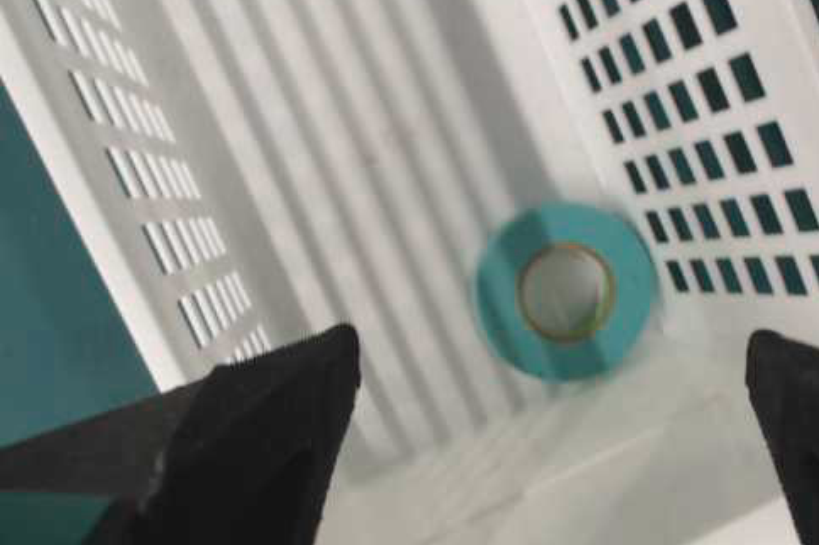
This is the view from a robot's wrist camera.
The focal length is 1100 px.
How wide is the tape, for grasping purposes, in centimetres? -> roughly 5 centimetres
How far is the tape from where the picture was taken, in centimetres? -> roughly 33 centimetres
